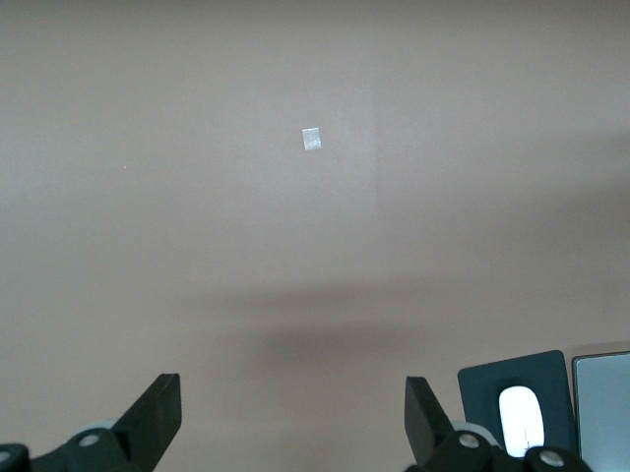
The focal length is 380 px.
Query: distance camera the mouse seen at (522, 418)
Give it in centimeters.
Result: Estimated at 56.8 centimeters.
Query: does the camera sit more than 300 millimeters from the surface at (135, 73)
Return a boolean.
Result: True
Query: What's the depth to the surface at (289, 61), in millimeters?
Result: Approximately 543 millimeters.
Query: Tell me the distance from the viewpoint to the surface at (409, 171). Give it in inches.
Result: I'd say 21.8 inches.
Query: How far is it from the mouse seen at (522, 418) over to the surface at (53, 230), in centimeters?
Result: I get 76.4 centimeters.
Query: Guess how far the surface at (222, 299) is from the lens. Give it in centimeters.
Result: The camera is 57.9 centimeters from the surface at (222, 299).
